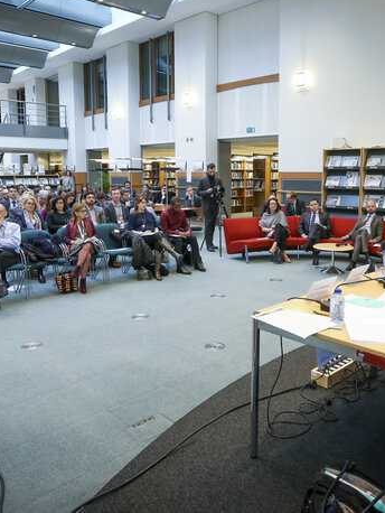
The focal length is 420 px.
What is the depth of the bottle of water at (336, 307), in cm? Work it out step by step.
Edge pixels: (337, 288), (336, 322)
True size ≈ 16.9 cm
Size in the image = √((337 − 336)² + (322 − 288)²) = 34 px
Distance from the camera = focal length × true size / size in the image = 420 × 16.9 / 34 = 208.8 cm
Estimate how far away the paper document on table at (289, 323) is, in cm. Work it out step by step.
Edge pixels: (255, 315), (326, 329)
True size ≈ 35.4 cm
Size in the image = √((326 − 255)² + (329 − 315)²) = 72 px
Distance from the camera = focal length × true size / size in the image = 420 × 35.4 / 72 = 206.5 cm
